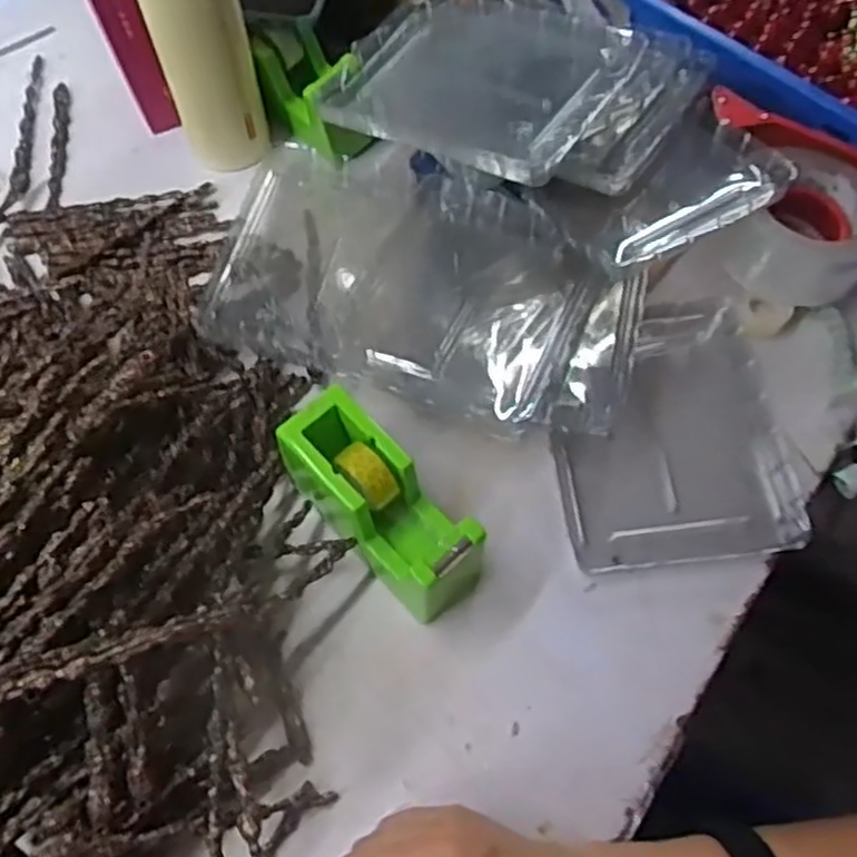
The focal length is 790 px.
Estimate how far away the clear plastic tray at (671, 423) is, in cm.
52.6
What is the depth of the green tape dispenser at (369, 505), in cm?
47.0
